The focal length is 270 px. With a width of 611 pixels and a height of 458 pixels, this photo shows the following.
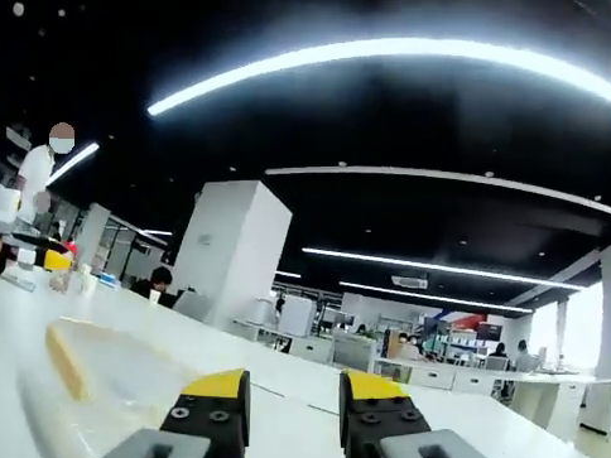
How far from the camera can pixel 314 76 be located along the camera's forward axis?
6.800 feet

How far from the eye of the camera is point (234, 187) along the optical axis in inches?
142.81

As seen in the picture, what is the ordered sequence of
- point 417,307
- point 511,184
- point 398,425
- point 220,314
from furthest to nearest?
point 417,307 > point 220,314 > point 511,184 > point 398,425

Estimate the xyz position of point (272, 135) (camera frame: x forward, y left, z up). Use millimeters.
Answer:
(2873, 367, 1063)

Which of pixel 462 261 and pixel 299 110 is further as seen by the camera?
pixel 462 261

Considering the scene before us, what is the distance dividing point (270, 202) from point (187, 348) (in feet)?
10.572

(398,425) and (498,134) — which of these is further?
(498,134)

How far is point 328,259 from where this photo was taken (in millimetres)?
4974

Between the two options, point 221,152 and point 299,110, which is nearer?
point 299,110

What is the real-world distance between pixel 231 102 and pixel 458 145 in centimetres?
234.7

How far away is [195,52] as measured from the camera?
190.6 cm

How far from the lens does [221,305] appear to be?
290.7 cm

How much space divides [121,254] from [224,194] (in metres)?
2.929

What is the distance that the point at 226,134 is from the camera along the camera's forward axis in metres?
2.969

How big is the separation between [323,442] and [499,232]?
4.027 m

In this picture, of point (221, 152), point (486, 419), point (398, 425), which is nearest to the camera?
point (398, 425)

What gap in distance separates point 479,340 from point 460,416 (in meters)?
4.689

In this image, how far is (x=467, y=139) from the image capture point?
2.153 m

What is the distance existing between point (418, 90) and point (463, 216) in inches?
77.90

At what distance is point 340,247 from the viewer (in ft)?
16.341

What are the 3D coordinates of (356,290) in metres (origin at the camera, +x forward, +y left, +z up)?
(4.747, -0.947, -1.124)

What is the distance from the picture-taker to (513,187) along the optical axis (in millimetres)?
2120

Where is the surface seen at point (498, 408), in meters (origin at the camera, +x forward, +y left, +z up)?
(0.507, -0.599, -0.518)
